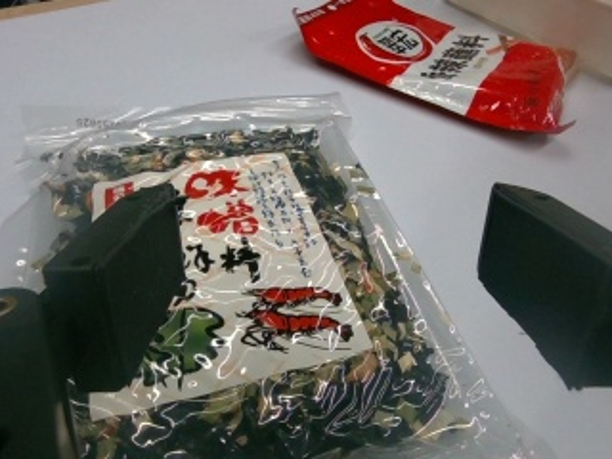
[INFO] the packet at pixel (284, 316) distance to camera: 0.162 meters
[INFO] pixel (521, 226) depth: 0.089 meters
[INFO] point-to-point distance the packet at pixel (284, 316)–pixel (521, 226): 0.098 meters
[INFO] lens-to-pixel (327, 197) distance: 0.210 meters
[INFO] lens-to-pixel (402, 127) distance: 0.278 meters
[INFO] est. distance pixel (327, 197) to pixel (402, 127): 0.101 meters
